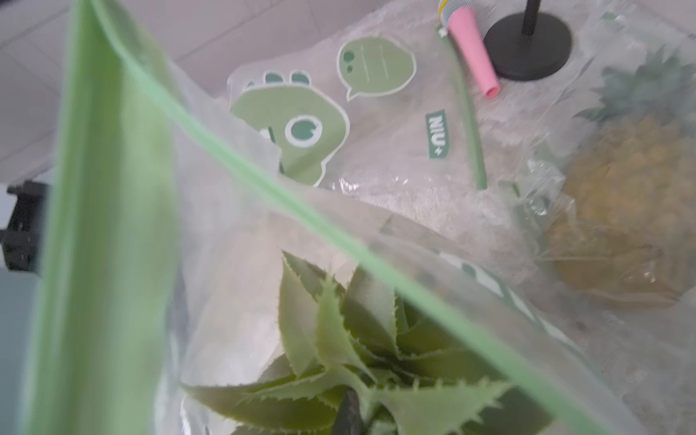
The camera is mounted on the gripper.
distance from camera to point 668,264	20.5 cm.
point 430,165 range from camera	41.7 cm.
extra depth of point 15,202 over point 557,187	9.0 cm.
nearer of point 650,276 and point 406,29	Point 650,276.
